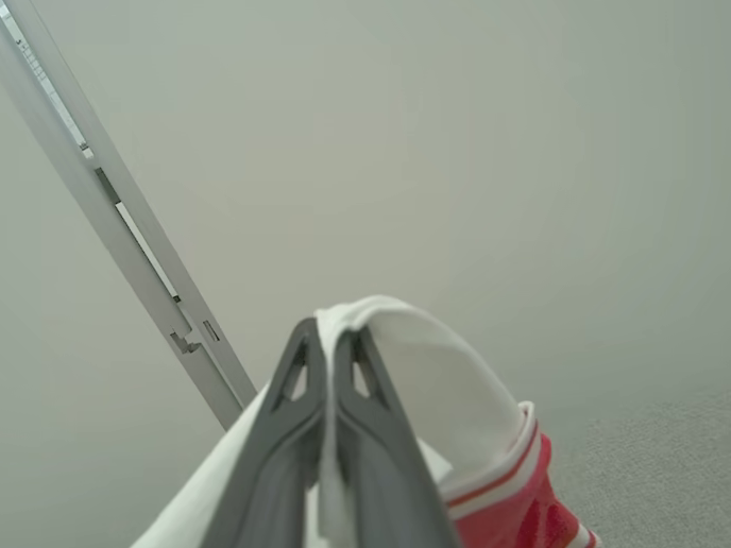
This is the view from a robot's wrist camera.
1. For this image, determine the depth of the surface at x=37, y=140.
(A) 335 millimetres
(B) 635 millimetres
(B)
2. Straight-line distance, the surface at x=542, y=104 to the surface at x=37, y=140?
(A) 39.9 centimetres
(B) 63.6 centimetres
(B)
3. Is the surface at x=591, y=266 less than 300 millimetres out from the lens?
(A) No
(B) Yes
(A)
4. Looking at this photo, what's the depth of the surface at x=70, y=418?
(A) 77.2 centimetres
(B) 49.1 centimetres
(A)
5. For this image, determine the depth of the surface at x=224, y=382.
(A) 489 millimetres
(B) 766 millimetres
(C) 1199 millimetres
(B)
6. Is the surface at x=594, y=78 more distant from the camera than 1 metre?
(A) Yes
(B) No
(B)
